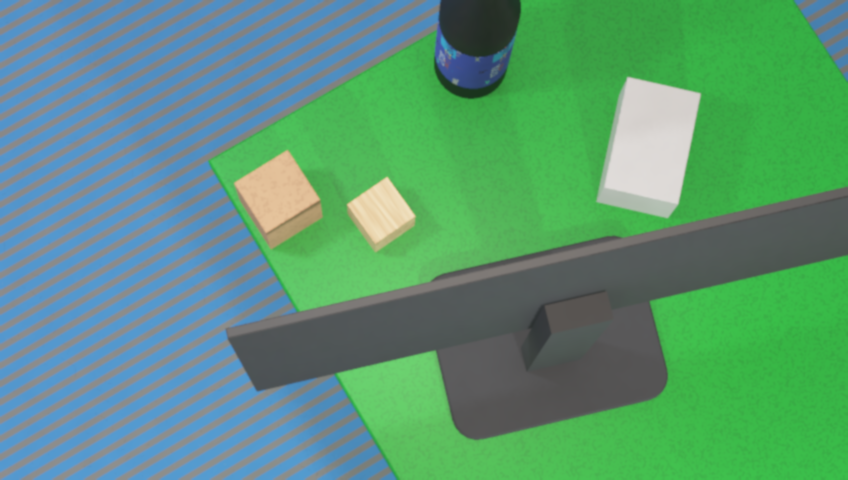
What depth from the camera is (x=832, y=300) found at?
190.9 cm

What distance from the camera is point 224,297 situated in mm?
2511

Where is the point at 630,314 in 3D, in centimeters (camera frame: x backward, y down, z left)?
(-189.1, 7.4, -20.6)

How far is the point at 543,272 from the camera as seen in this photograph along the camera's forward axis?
144.2 centimetres

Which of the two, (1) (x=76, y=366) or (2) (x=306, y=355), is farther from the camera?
(1) (x=76, y=366)

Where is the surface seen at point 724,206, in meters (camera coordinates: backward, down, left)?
(-1.924, -0.034, -0.305)

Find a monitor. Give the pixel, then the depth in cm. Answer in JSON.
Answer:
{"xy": [555, 311], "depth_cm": 161.6}

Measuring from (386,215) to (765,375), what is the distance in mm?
412

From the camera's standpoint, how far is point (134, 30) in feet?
8.46

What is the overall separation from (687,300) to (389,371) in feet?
1.01

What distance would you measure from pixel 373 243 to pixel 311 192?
0.288 feet

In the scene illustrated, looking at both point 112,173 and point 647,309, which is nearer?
point 647,309

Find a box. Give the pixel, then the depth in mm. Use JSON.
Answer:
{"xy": [279, 199], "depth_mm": 1826}

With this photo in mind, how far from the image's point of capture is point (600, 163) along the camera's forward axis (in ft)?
6.33

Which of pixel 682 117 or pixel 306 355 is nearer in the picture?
pixel 306 355

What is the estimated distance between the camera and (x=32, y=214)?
2.53 metres

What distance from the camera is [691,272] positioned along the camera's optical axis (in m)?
1.64

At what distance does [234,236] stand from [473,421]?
2.458 ft

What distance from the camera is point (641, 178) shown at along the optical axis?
1856 mm
